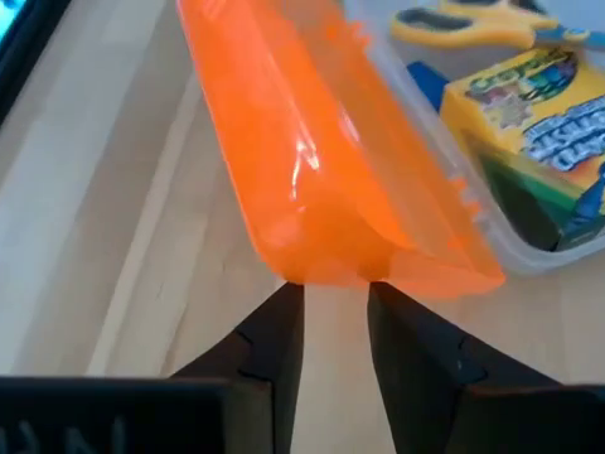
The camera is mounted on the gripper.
The photo places the spot at pixel (x=276, y=414) at a depth of 65 mm.
The scene depth at the spot at pixel (x=547, y=130) is 192 mm.
The scene depth at the spot at pixel (x=397, y=42) is 266 mm.
The camera is separated from the spot at pixel (x=11, y=429) by 35 mm.
From where the picture was taken, the spot at pixel (x=565, y=56) is about 214 mm away.
